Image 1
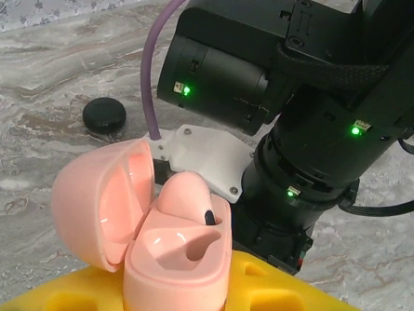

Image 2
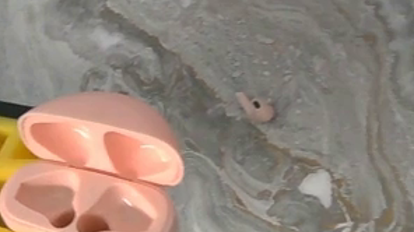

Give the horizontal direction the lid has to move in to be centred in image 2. right
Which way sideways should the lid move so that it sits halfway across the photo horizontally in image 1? right
